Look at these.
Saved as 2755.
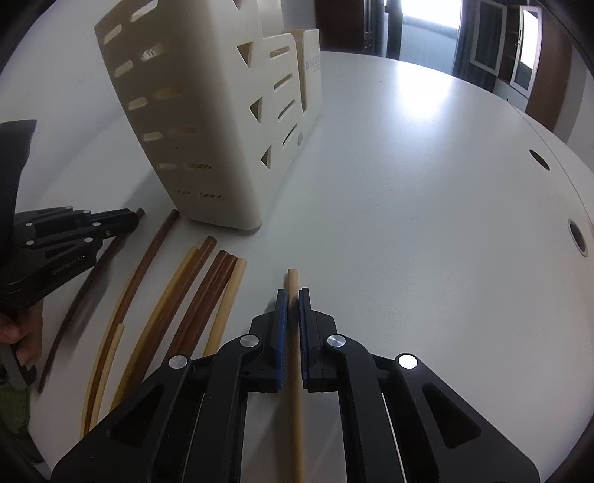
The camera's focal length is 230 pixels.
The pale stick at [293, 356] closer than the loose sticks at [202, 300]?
yes
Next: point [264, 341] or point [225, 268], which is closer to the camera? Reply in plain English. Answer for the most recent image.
Point [264, 341], it seems.
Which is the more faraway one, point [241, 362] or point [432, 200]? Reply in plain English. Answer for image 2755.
That would be point [432, 200].
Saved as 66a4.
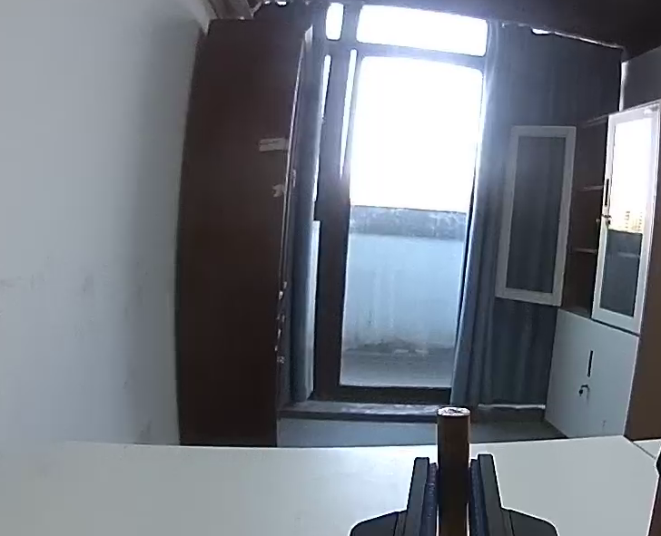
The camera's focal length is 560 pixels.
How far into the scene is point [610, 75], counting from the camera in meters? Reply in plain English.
Estimated at 2.919m.
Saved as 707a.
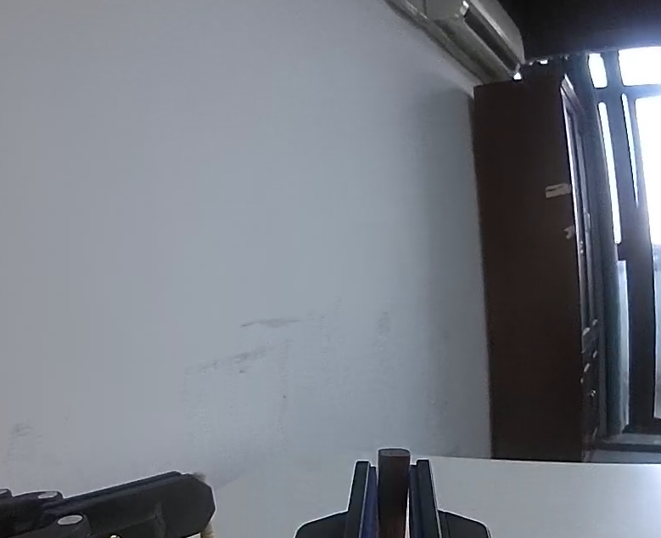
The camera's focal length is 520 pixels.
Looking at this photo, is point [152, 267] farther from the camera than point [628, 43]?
no
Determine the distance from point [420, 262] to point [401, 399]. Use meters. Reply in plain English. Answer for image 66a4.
About 0.827m.
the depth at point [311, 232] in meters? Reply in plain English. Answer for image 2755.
I'd estimate 0.151m.
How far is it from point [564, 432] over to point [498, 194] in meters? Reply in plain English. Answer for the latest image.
Approximately 1.065m.
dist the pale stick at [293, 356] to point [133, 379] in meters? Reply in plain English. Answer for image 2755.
I'd say 0.111m.
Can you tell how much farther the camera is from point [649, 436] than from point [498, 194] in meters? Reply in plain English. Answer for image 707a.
It's 0.356m farther away.
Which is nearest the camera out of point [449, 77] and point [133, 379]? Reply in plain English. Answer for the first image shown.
It looks like point [133, 379] is nearer.
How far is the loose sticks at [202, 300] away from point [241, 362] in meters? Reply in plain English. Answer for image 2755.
That's roughly 0.076m.
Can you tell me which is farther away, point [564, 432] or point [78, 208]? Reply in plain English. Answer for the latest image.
Point [564, 432] is more distant.
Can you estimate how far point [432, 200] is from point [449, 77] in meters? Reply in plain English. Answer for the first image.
Approximately 0.586m.
